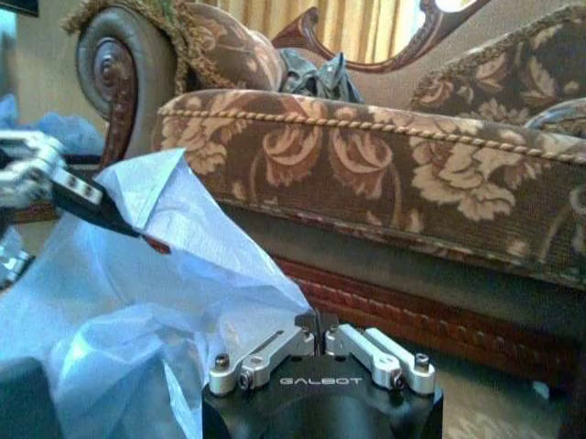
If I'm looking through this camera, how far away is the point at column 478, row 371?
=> 778 millimetres
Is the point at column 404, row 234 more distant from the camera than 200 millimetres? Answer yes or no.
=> Yes
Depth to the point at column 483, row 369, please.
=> 783 millimetres
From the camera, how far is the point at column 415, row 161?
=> 600 millimetres
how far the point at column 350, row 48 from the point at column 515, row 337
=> 1874 millimetres
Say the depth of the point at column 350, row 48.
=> 2139 millimetres
